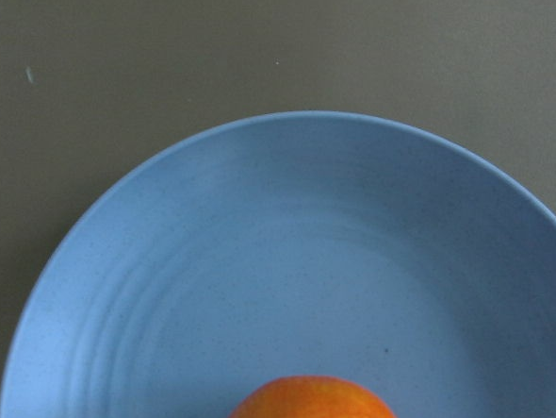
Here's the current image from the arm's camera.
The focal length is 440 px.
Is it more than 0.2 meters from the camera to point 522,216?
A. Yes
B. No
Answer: B
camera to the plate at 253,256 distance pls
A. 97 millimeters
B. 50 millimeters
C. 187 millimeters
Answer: C
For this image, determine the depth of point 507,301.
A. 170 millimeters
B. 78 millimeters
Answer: A
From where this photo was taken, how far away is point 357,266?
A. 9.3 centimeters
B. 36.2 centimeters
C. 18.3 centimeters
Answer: C
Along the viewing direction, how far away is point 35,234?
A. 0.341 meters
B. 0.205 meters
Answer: B
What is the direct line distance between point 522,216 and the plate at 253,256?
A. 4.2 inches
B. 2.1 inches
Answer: A
